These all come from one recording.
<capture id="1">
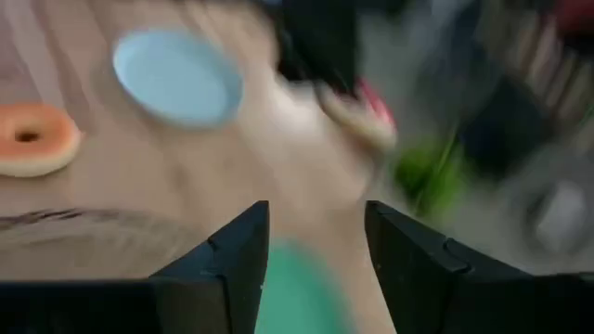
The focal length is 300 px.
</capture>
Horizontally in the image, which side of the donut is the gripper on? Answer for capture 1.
Right.
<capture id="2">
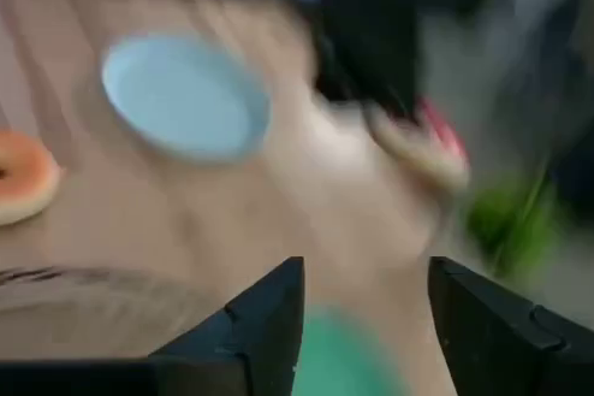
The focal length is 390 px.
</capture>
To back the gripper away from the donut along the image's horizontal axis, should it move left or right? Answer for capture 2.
Right.
